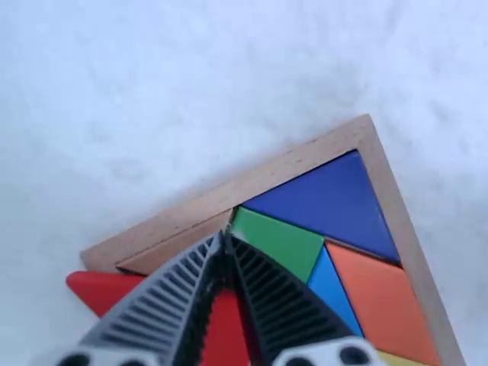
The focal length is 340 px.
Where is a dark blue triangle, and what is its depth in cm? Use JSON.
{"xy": [328, 198], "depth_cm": 12.8}
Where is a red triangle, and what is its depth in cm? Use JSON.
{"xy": [95, 288], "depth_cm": 12.8}
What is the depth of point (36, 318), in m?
0.14
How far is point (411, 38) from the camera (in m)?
0.13
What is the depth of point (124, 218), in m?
0.13
